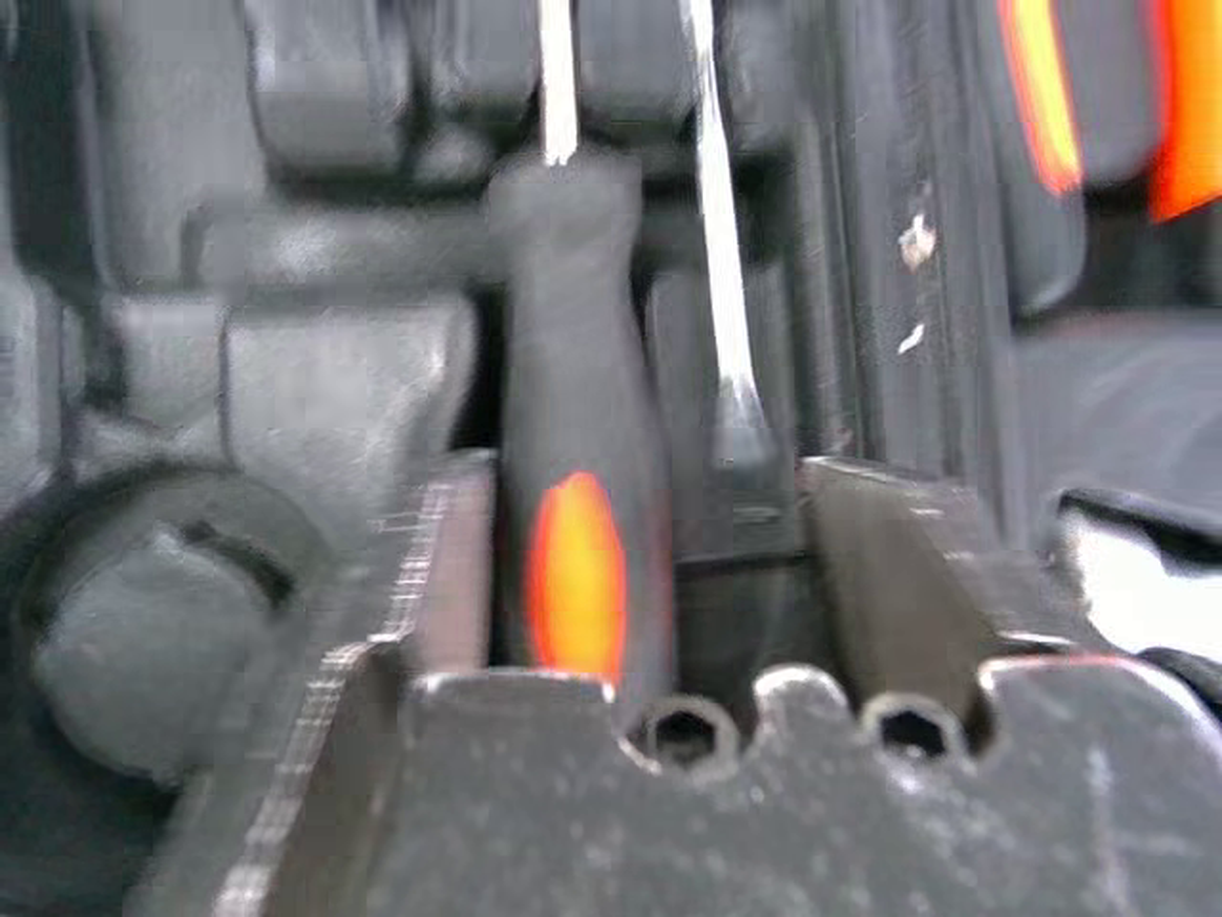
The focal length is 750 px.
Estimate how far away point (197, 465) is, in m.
0.100
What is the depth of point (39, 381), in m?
0.097
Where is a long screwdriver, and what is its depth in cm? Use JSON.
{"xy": [587, 520], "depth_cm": 8.2}
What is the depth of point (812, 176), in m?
0.113
